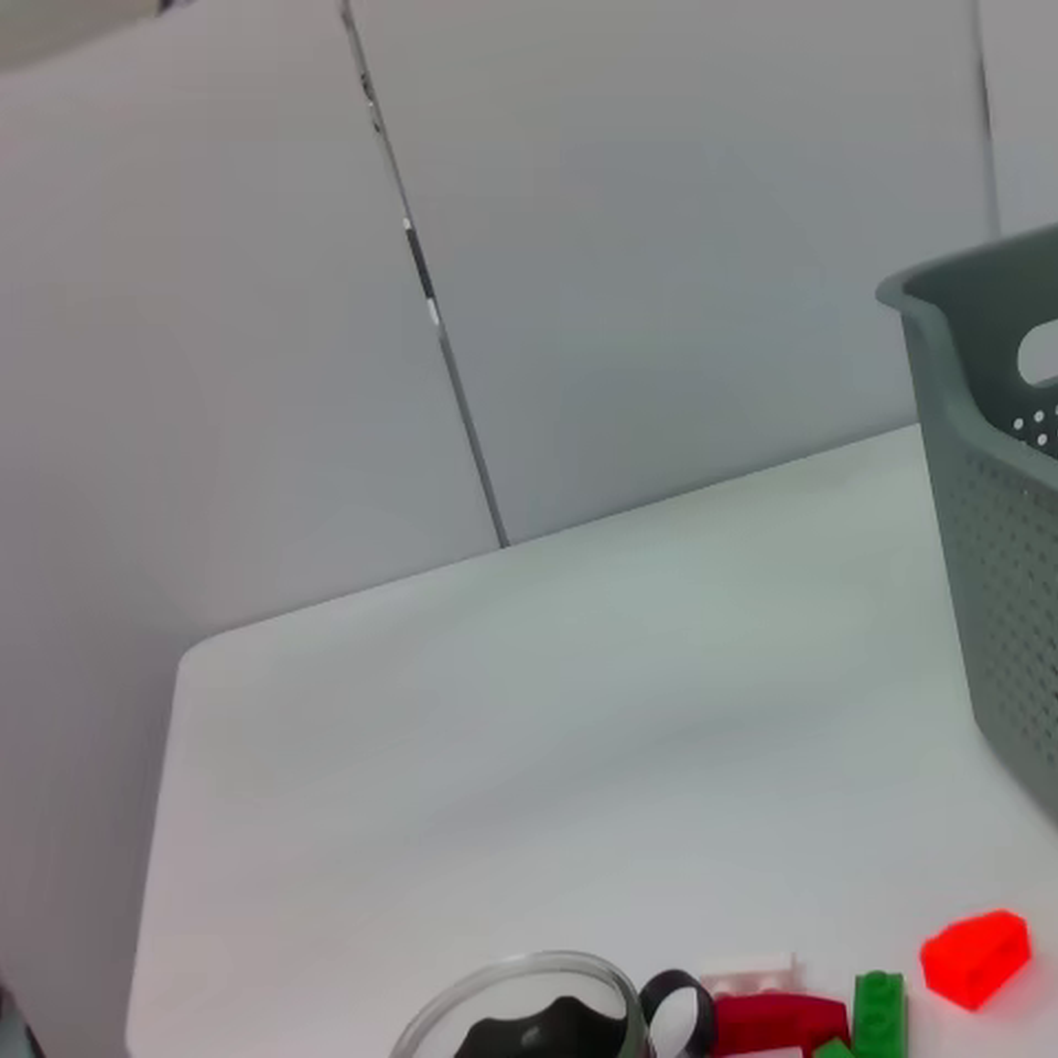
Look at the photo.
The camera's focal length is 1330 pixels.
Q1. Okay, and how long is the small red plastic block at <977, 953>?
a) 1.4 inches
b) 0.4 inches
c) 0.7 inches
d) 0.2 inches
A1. a

